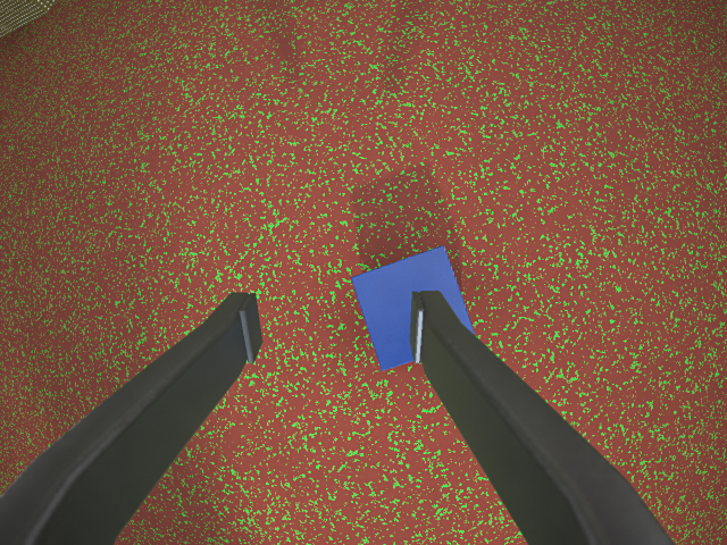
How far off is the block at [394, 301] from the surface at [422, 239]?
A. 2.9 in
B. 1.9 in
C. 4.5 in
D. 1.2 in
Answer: A. 2.9 in
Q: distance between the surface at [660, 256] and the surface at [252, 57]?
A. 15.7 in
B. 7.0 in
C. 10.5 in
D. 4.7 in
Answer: A. 15.7 in
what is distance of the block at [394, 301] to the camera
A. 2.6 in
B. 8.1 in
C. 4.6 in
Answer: B. 8.1 in
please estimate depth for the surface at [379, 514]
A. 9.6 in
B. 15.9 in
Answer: A. 9.6 in
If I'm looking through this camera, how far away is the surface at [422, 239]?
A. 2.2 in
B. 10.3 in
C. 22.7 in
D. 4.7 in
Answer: B. 10.3 in
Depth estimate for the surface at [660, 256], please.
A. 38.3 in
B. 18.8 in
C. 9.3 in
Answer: C. 9.3 in
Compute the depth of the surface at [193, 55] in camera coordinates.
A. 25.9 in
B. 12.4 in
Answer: B. 12.4 in
